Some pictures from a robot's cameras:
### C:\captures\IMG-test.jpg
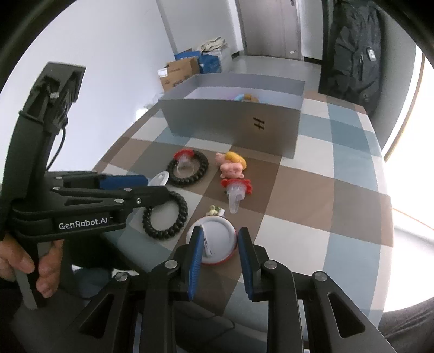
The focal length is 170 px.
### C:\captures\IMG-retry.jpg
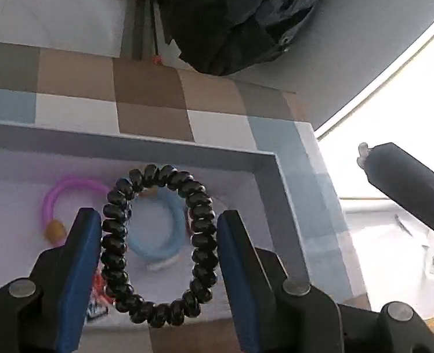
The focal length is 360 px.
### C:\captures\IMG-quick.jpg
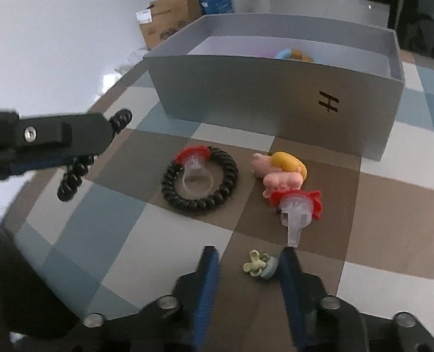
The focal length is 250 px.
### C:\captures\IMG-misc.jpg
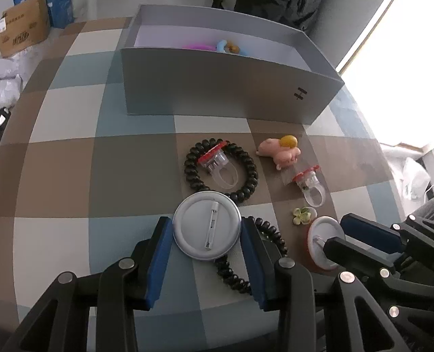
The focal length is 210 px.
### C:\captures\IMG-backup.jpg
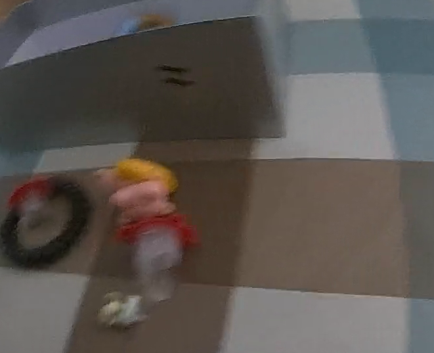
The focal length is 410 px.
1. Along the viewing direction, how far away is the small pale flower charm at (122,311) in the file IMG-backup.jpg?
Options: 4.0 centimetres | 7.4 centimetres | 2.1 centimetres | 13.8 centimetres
13.8 centimetres
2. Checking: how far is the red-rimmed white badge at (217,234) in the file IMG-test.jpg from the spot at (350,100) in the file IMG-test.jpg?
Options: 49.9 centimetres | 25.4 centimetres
49.9 centimetres
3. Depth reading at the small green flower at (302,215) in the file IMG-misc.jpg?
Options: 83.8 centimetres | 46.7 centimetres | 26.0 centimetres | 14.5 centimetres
14.5 centimetres
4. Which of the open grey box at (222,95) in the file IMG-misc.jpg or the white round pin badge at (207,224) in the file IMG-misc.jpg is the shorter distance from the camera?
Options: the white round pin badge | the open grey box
the white round pin badge
